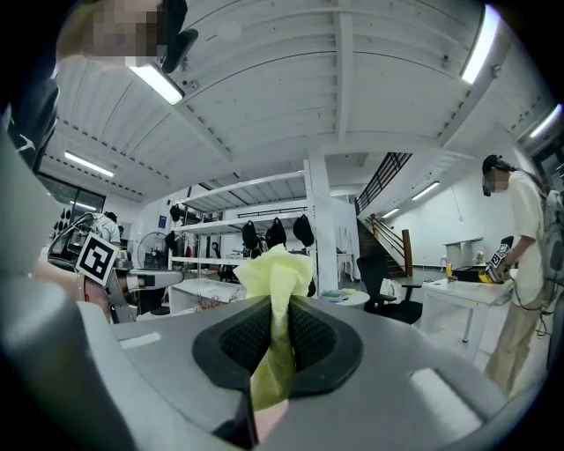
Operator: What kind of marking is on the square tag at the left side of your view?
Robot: It has a black-and-white blocky pattern, like a fiducial marker.
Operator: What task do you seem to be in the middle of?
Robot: I seem to be picking up or moving something soft that is pinched in my gripper.
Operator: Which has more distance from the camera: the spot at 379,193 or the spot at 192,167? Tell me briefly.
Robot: The spot at 379,193, I'd say.
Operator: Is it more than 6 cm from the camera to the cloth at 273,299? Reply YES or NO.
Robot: YES
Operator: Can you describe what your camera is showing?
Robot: A fisheye view of a bright white workshop shows a yellow cloth held between dark gripper fingers over a grey surface, with shelves, an office chair, a staircase and a person standing at a white table on the right.
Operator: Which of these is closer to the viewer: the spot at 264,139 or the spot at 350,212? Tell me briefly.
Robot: The spot at 264,139 is in front.
